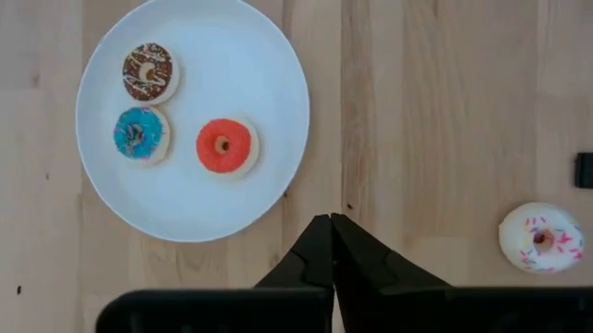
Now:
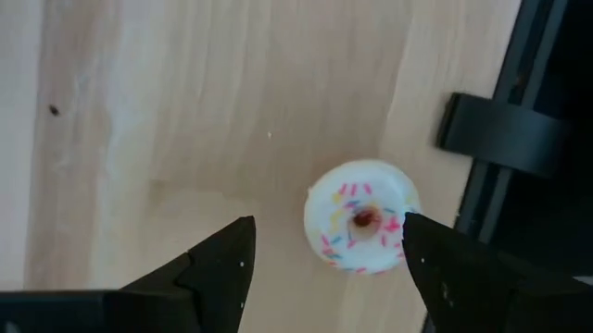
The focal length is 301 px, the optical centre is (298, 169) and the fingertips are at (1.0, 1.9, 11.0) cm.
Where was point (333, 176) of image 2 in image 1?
[516, 215]
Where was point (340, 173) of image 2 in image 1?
[521, 213]
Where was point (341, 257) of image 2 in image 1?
[535, 262]
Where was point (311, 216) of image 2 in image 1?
[507, 240]
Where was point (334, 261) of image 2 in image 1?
[529, 265]
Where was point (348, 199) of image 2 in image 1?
[531, 227]
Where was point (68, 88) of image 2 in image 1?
[355, 194]
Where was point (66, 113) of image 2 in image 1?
[355, 207]
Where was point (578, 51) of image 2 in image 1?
out of view
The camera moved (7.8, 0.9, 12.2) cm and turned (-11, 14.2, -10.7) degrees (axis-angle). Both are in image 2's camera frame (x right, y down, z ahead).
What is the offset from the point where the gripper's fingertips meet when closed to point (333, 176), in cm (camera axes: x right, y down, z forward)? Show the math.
Same point in image 1: (516, 215)
Lens distortion: small
With the camera's turn undone = (516, 215) rotated by (11, -14.2, 10.7) degrees = (410, 182)
Shift in x = 410 - 333 = 77 px
Pixels from centre = 410 - 298 = 112 px
Depth = (focal length * move right - pixels from centre * move ahead) / shift = (301 * 7.8 - 112 * 12.2) / 77 = (2347.8 - 1366.4) / 77 = 981.4 / 77 = 12.7 cm
Right of the camera = (x - centre x) * depth / focal length = (333 - 298) * 12.7 / 301 = 1.5 cm
Down from the camera = (y - centre y) * depth / focal length = (176 - 169) * 12.7 / 301 = 0.3 cm
Offset = (right, down, depth) - fingertips = (1.5, 0.3, 12.7) - (1.0, 1.9, 11.0) = (0.5, -1.6, 1.7) cm
Between the fingers? no
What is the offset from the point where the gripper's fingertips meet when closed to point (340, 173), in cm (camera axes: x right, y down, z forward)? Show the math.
Same point in image 1: (521, 213)
Lens distortion: small
With the camera's turn undone = (521, 213) rotated by (11, -14.2, 10.7) degrees = (414, 181)
Shift in x = 414 - 340 = 74 px
Pixels from centre = 414 - 298 = 116 px
Depth = (focal length * move right - pixels from centre * move ahead) / shift = (301 * 7.8 - 116 * 12.2) / 74 = (2347.8 - 1415.2) / 74 = 932.6 / 74 = 12.6 cm
Right of the camera = (x - centre x) * depth / focal length = (340 - 298) * 12.6 / 301 = 1.8 cm
Down from the camera = (y - centre y) * depth / focal length = (173 - 169) * 12.6 / 301 = 0.2 cm
Offset = (right, down, depth) - fingertips = (1.8, 0.2, 12.6) - (1.0, 1.9, 11.0) = (0.8, -1.7, 1.6) cm
Between the fingers? no
